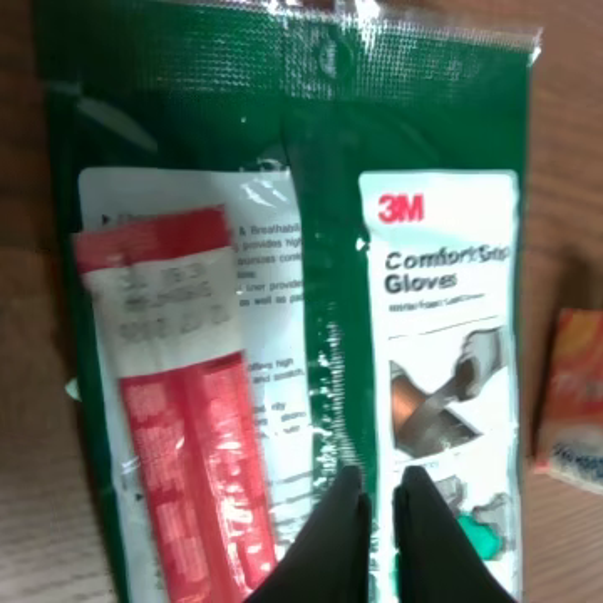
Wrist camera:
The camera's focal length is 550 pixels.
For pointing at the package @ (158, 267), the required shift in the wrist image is up.
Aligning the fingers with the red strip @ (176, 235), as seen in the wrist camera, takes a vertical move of 3.3 centimeters up.
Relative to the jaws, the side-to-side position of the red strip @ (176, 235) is 4.3 centimeters left.
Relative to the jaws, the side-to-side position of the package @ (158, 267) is 4.7 centimeters left.
